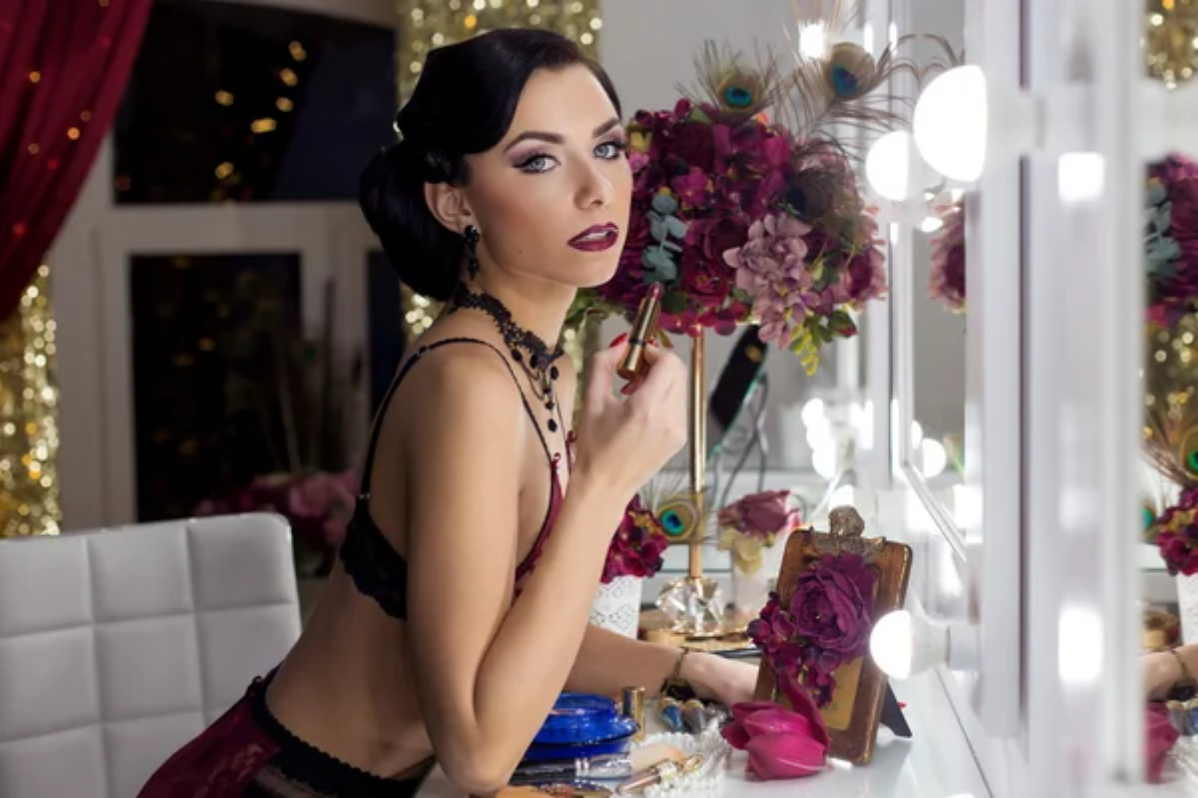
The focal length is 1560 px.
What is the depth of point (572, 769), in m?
1.31
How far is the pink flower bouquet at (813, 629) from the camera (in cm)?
138.9
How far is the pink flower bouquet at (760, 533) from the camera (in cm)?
195.8
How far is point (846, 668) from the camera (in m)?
1.36
